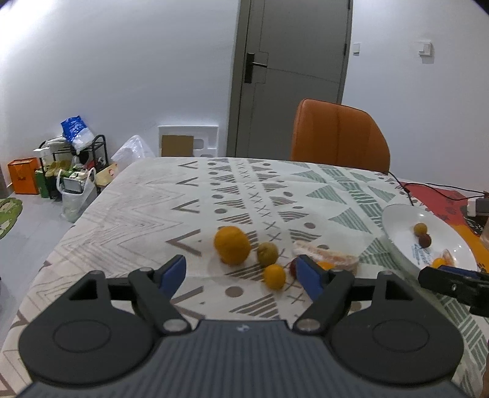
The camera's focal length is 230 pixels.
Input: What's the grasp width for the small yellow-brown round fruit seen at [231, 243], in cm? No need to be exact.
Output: 4
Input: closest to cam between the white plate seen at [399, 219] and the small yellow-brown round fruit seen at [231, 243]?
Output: small yellow-brown round fruit
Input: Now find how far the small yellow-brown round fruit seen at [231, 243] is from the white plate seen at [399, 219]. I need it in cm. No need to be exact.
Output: 29
